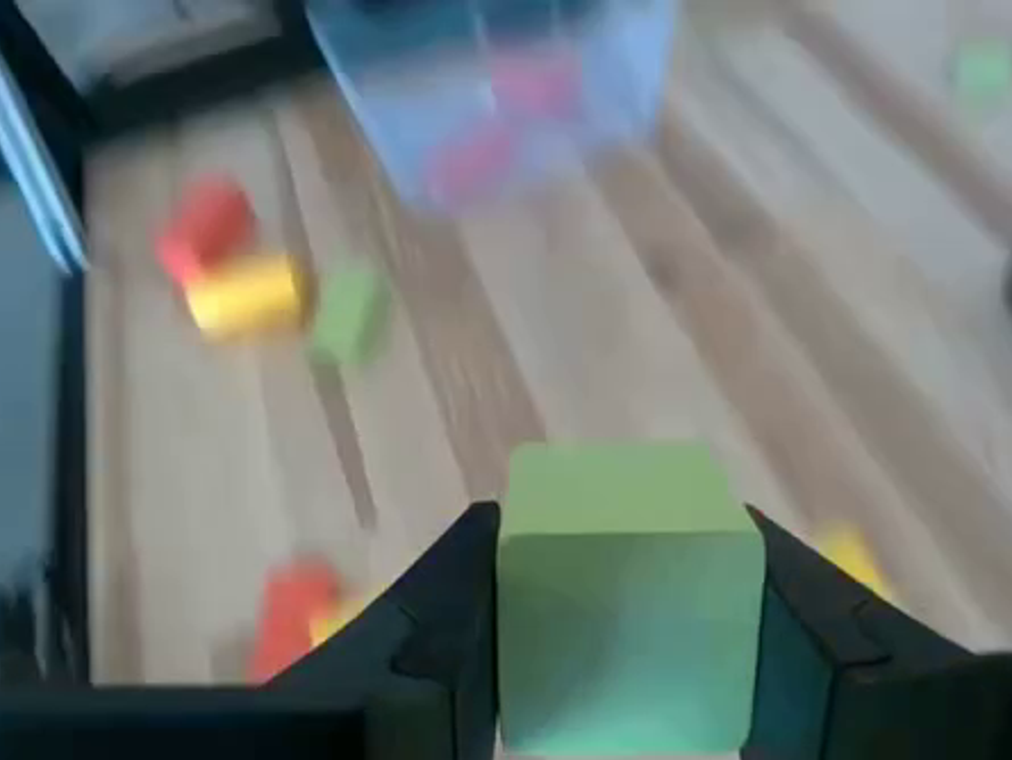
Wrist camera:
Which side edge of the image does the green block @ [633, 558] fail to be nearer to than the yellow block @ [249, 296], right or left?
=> left
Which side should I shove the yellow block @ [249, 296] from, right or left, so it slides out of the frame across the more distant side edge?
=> left
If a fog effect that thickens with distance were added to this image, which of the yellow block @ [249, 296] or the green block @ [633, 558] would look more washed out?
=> the yellow block
